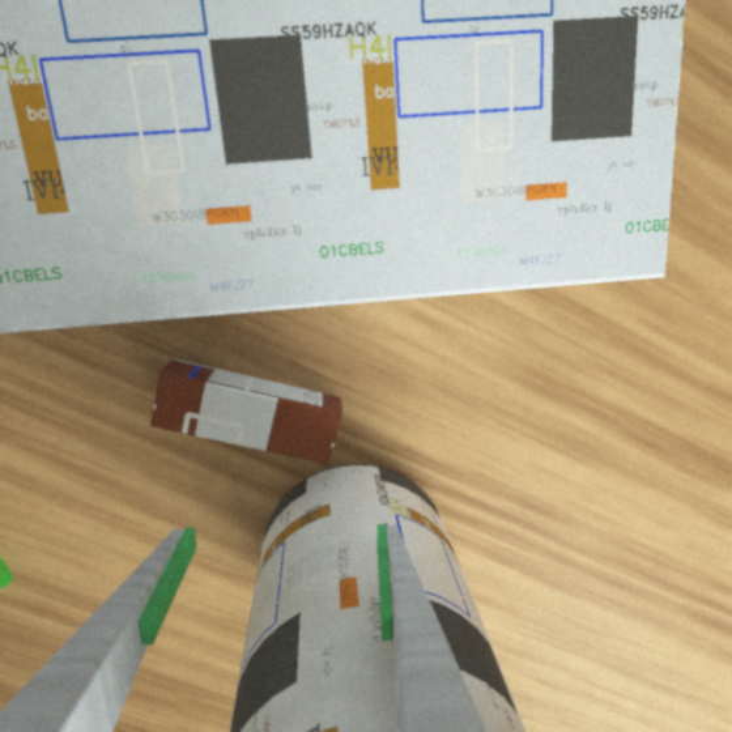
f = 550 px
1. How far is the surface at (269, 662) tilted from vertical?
About 0 degrees
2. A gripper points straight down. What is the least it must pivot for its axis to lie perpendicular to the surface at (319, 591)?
About 90 degrees
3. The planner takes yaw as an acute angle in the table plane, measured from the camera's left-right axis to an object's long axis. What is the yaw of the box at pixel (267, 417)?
About 15 degrees
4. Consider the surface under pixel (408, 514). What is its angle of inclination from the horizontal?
About 90 degrees
